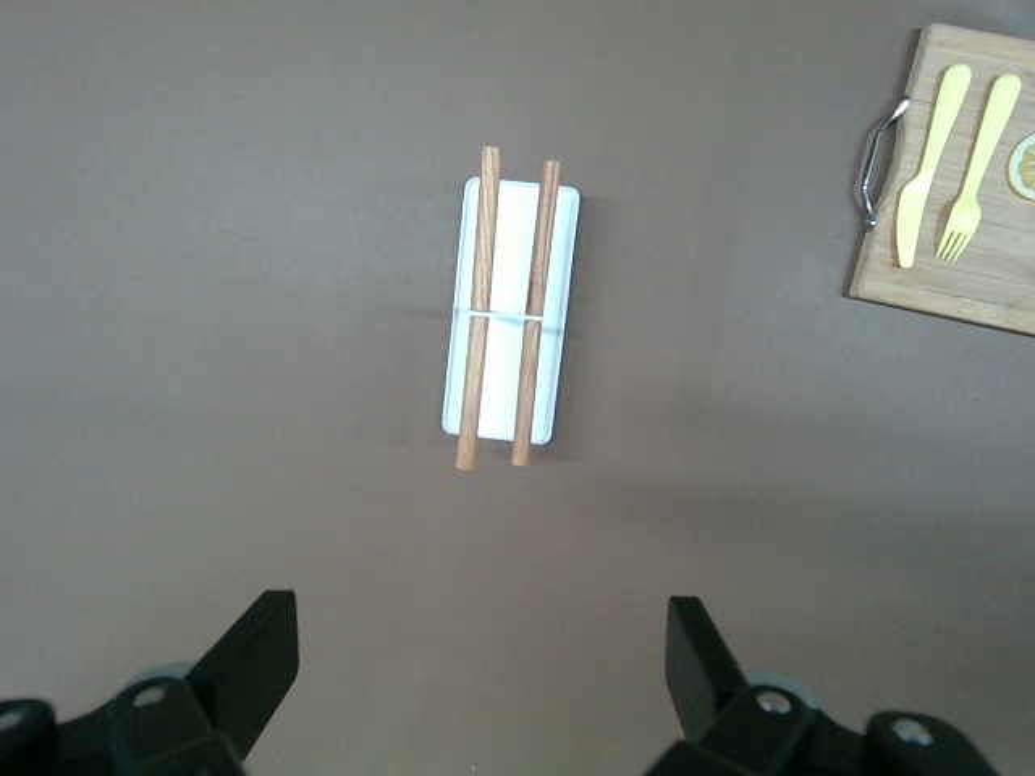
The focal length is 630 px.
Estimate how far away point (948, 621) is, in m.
0.62
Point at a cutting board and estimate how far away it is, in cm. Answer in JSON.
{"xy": [987, 290], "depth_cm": 56.4}
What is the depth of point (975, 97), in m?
0.54
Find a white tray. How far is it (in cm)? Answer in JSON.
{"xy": [515, 217], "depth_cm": 56.6}
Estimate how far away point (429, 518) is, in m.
0.62
